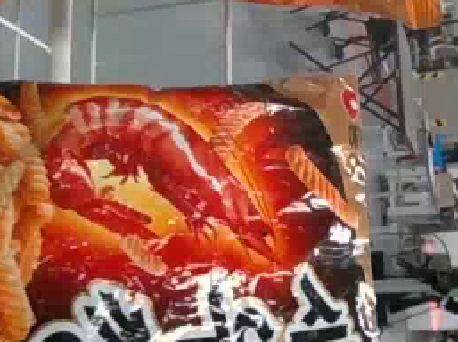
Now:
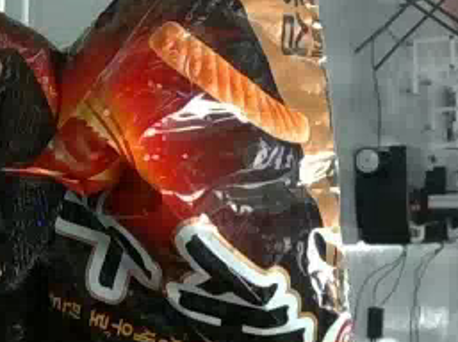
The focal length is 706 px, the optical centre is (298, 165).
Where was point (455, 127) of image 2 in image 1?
[389, 212]
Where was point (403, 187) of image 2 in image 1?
hidden
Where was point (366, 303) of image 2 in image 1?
out of view
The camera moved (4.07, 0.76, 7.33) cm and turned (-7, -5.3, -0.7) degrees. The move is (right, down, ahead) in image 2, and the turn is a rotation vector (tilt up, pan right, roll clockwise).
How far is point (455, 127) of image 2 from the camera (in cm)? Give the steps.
Same point in image 1: (389, 212)
Lens distortion: small
With the camera's turn undone = (389, 212) rotated by (7, 5.3, 0.7) degrees = (456, 127)
Parallax in x = 456 - 455 = 1 px, too small to triangulate
Depth ≈ 574.1 cm
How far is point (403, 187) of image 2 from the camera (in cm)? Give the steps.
Same point in image 1: hidden, so can't triangulate
Depth ≈ 396.7 cm
